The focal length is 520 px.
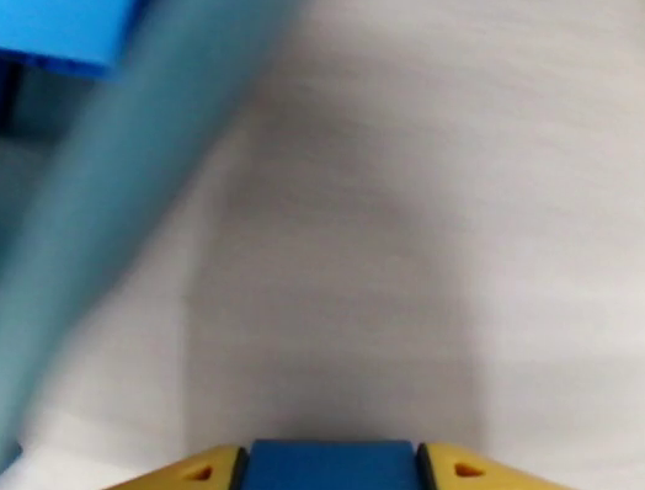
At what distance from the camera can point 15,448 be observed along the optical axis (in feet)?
0.328

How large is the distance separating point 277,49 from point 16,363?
85mm

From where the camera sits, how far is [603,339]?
0.321ft

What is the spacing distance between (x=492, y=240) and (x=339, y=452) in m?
0.048

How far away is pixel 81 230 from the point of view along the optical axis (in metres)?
0.091

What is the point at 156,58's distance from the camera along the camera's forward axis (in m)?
0.087

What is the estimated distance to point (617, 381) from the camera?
0.326 feet

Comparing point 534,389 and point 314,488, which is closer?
point 314,488

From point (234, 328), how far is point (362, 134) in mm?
43

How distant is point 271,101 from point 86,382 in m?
0.068

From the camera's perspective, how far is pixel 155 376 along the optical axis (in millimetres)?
97

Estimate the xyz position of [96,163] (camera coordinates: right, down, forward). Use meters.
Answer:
(-0.042, -0.015, 0.090)

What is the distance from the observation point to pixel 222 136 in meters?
0.091

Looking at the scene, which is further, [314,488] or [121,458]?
[121,458]

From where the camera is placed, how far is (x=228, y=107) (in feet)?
0.293

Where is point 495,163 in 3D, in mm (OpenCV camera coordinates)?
(32, -15, 92)

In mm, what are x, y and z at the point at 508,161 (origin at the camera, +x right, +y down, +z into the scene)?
(35, -15, 92)

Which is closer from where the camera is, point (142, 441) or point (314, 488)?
point (314, 488)

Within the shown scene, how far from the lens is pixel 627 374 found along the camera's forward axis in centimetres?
9.9

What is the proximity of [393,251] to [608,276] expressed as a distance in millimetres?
47

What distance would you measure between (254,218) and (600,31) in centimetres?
8.0
